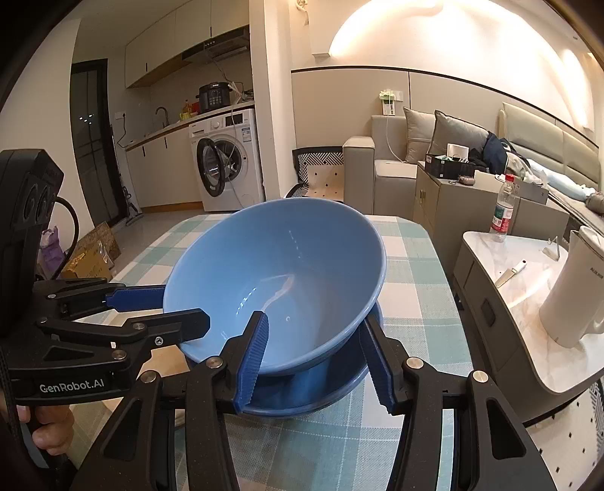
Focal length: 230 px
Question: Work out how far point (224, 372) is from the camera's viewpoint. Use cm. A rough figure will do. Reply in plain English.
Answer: 7 cm or so.

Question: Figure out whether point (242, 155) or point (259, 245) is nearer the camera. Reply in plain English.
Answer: Closer: point (259, 245)

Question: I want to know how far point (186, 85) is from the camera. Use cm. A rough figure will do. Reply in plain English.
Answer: Roughly 170 cm from the viewpoint.

